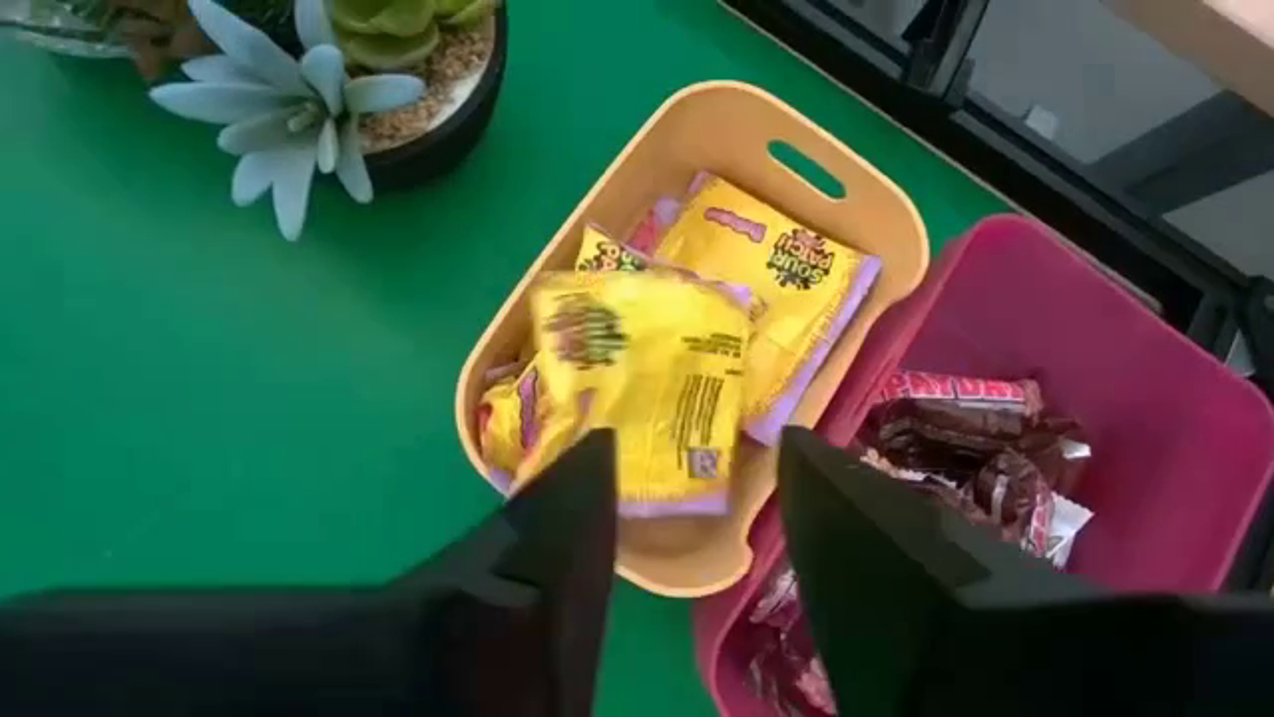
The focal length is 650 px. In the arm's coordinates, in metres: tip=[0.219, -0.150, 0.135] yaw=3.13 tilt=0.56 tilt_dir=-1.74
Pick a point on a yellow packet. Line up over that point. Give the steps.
Yellow packet: pixel (637, 389)
Where the gripper would land: (639, 475)
Gap right in the picture ≈ -0.001 m
Gap up in the picture ≈ 0.026 m
Picture right, in the arm's axes = (cos(yaw), sin(yaw)) = (cos(3.13), sin(3.13)) = (-1.000, 0.012)
Picture up, in the arm's axes = (-sin(yaw), cos(yaw)) = (-0.012, -1.000)
Move = gap right × picture right + gap up × picture up = -0.001 × (-1.000, 0.012) + 0.026 × (-0.012, -1.000) = (0.001, -0.026) m
Target = tip + move = (0.219, -0.150) + (0.001, -0.026) = (0.220, -0.176) m
Distance to move = √(0.001² + (-0.026)²) = 0.026 m
Lined up to begin with (within 0.02 m)? 0.026 ≥ 0.02, so no
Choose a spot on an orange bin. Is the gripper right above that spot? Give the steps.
Orange bin: pixel (874, 180)
Where the gripper would land: (639, 475)
Gap right in the picture ≈ 0.080 m
Gap up in the picture ≈ 0.100 m
Picture right, in the arm's axes = (cos(yaw), sin(yaw)) = (cos(3.13), sin(3.13)) = (-1.000, 0.012)
Picture up, in the arm's axes = (-sin(yaw), cos(yaw)) = (-0.012, -1.000)
Move = gap right × picture right + gap up × picture up = 0.080 × (-1.000, 0.012) + 0.100 × (-0.012, -1.000) = (-0.081, -0.099) m
Target = tip + move = (0.219, -0.150) + (-0.081, -0.099) = (0.138, -0.249) m
Distance to move = √((-0.081)² + (-0.099)²) = 0.128 m
Lined up (within 0.02 m)? 0.128 ≥ 0.02, so no
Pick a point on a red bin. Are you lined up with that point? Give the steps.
Red bin: pixel (1175, 399)
Where the gripper would land: (639, 475)
Gap right in the picture ≈ 0.200 m
Gap up in the picture ≈ 0.028 m
Picture right, in the arm's axes = (cos(yaw), sin(yaw)) = (cos(3.13), sin(3.13)) = (-1.000, 0.012)
Picture up, in the arm's axes = (-sin(yaw), cos(yaw)) = (-0.012, -1.000)
Move = gap right × picture right + gap up × picture up = 0.200 × (-1.000, 0.012) + 0.028 × (-0.012, -1.000) = (-0.200, -0.026) m
Target = tip + move = (0.219, -0.150) + (-0.200, -0.026) = (0.019, -0.176) m
Distance to move = √((-0.200)² + (-0.026)²) = 0.202 m
Lined up (within 0.02 m)? 0.202 ≥ 0.02, so no
